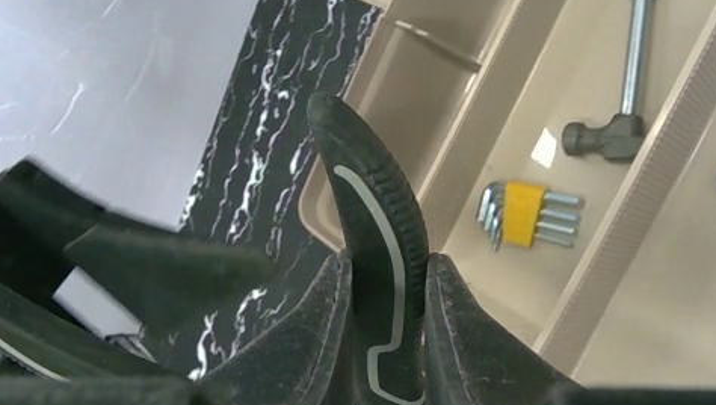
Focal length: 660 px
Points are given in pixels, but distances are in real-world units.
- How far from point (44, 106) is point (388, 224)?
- 63.5 cm
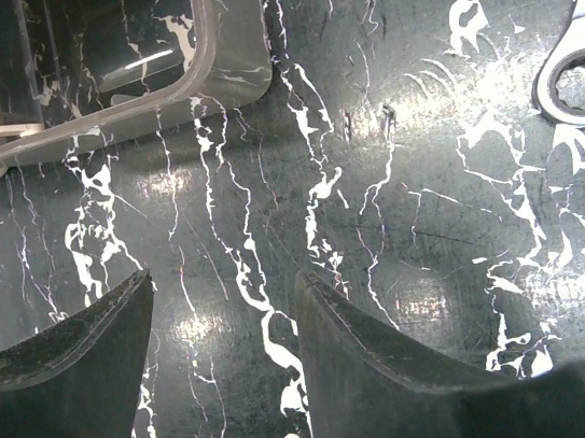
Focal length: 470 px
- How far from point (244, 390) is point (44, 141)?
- 19.4 cm
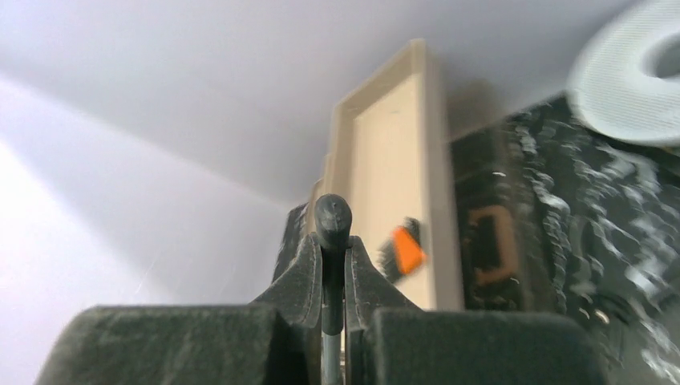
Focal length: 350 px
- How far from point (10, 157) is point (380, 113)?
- 81.2 cm
